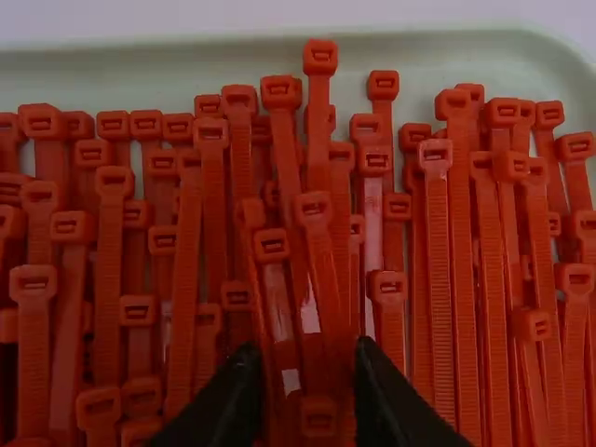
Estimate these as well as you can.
Looking down from my wrist, is the pale green tray at (140, 64) off to my left? -> Yes.
how far forward must the claw go to be level with the pale green tray at (140, 64)
Give it in millimetres. -> 48
State the up/down offset of the pale green tray at (140, 64) from the gripper's pointing line in the gripper frame. Give it in millimetres. -> up by 69
